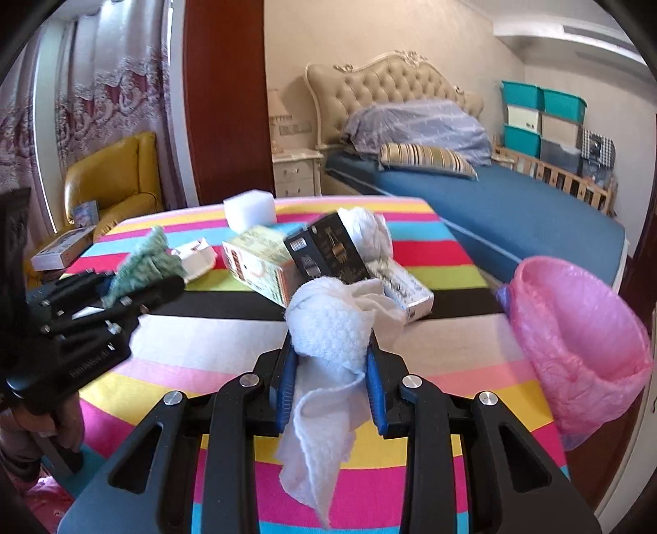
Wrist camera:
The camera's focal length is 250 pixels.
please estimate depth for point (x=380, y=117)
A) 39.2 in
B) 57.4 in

B

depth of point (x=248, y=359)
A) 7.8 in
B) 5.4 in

A

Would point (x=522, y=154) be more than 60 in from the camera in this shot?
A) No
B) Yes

B

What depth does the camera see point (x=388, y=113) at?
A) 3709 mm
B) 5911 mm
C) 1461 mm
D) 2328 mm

C

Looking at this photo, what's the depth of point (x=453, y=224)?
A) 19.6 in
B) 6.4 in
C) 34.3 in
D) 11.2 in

C

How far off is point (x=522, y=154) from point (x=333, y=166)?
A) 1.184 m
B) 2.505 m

B

